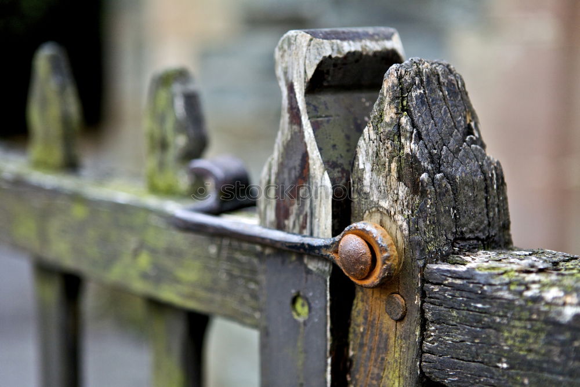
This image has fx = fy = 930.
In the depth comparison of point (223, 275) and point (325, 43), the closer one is point (325, 43).
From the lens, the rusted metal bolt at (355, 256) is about 49 centimetres away.
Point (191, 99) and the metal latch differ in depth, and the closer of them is the metal latch.
